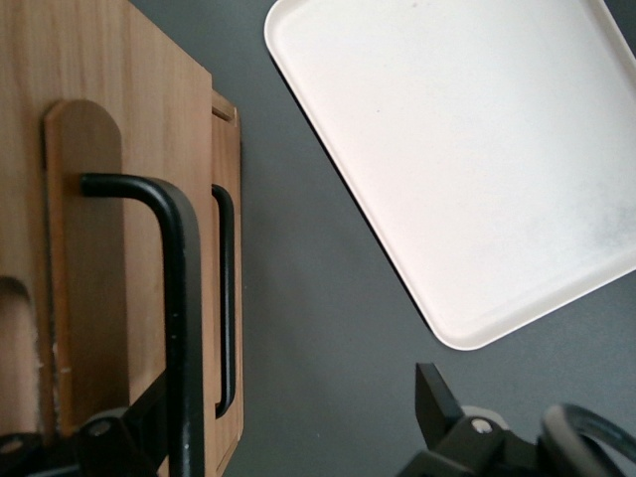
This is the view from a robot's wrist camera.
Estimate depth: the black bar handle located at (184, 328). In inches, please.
4.4 in.
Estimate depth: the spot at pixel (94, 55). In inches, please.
5.3 in.
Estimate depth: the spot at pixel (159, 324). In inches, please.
6.7 in.
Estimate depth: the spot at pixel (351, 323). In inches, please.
15.3 in.
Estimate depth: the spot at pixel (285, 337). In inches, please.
15.7 in.
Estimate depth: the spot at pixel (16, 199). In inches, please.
4.1 in.
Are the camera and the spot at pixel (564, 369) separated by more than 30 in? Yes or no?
No.
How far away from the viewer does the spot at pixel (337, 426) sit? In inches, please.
15.9 in.
